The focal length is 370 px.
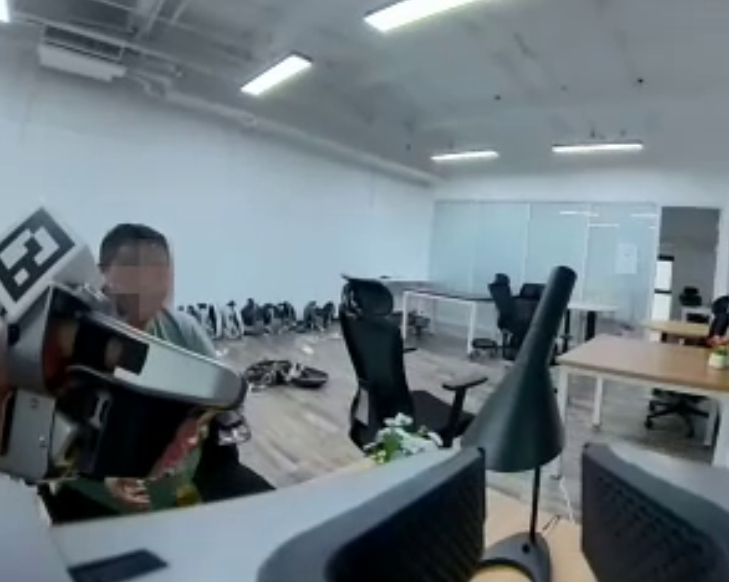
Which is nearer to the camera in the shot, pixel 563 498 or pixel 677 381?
pixel 677 381

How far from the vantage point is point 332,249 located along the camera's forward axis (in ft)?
20.626

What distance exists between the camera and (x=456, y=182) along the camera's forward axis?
6194 millimetres

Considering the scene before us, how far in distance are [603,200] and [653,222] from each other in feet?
2.628

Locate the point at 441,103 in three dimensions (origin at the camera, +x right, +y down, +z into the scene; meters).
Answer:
(0.953, -2.743, 5.092)

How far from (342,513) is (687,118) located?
5613 millimetres

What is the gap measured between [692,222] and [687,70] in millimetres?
2233

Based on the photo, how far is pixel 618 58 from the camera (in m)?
2.828

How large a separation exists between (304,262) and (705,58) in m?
5.883

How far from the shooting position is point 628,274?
4.236 metres

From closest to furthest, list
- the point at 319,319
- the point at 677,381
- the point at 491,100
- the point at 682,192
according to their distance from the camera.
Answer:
the point at 677,381 < the point at 682,192 < the point at 491,100 < the point at 319,319

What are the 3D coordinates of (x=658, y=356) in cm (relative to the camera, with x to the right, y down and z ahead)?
(169.7, 44.2, 173.9)

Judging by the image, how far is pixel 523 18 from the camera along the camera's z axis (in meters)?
2.778

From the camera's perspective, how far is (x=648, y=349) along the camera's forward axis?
192.1cm

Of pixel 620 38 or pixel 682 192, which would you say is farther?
pixel 682 192

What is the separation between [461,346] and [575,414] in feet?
7.990

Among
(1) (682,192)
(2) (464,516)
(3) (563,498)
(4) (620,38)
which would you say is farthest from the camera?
(1) (682,192)

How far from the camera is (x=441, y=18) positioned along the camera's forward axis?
124.66 inches

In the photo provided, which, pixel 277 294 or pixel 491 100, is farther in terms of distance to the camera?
pixel 277 294

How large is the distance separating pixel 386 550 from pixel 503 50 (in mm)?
4466

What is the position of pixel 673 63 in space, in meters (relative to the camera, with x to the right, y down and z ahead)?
(2.884, -2.421, 2.487)

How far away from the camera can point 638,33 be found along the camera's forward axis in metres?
2.343

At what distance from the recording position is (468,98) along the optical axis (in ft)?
15.643
